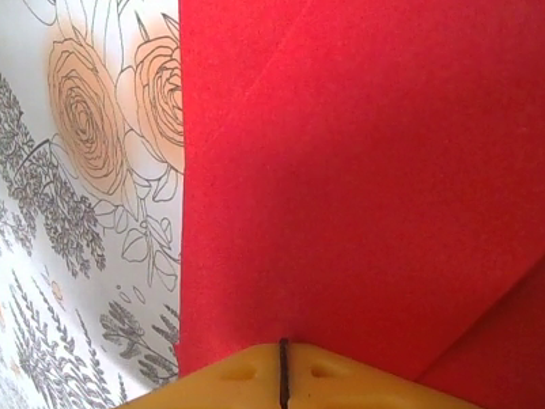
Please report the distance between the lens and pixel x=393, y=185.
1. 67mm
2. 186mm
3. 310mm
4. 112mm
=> 1
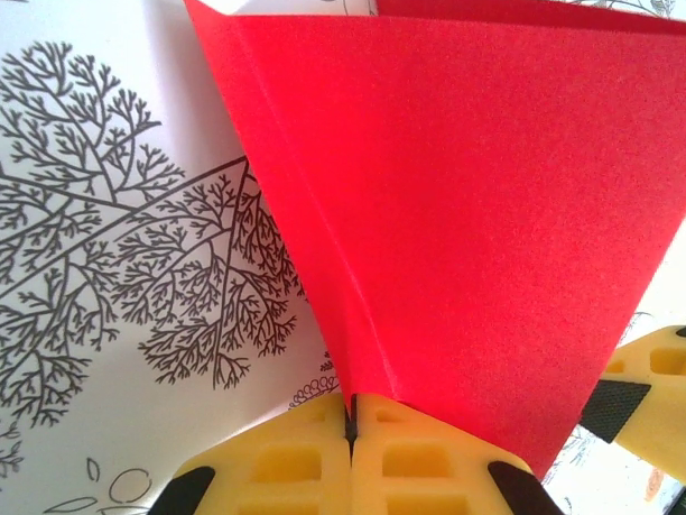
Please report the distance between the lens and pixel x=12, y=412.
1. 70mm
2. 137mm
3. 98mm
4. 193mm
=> 1
